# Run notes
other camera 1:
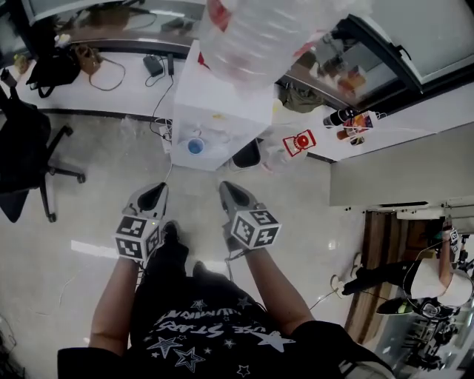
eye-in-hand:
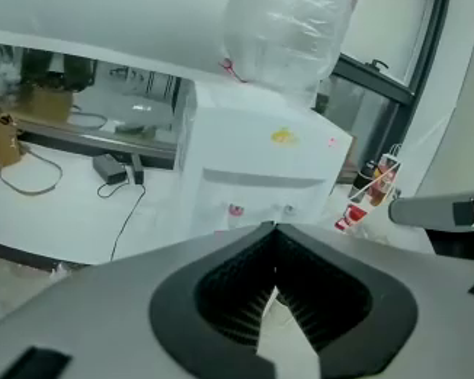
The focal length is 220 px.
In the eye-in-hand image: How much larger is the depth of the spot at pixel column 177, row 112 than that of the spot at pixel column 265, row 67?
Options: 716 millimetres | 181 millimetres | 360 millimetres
716 millimetres
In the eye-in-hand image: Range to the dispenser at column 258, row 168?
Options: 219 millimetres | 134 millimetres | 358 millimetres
358 millimetres
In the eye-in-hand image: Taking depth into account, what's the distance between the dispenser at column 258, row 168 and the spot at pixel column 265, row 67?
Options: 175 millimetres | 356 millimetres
175 millimetres
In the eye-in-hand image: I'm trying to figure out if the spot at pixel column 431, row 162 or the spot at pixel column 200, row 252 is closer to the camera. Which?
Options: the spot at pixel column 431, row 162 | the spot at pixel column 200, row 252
the spot at pixel column 200, row 252
